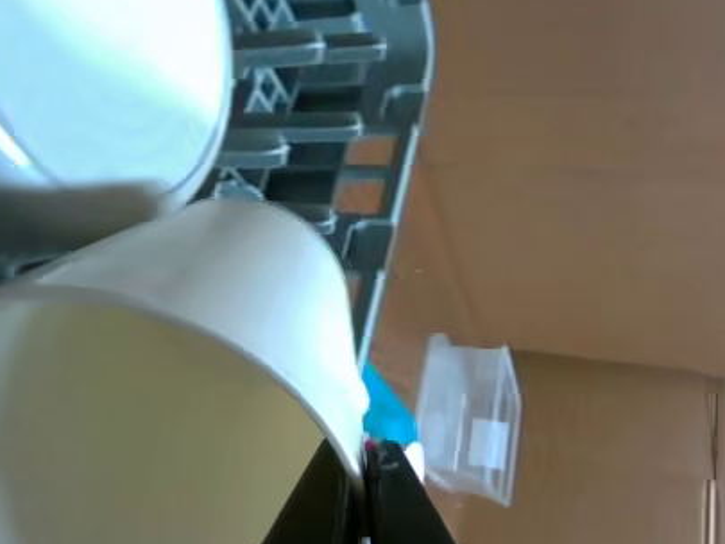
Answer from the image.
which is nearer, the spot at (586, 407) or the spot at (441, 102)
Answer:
the spot at (441, 102)
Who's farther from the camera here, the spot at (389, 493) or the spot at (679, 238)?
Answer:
the spot at (679, 238)
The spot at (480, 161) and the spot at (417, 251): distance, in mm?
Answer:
133 millimetres
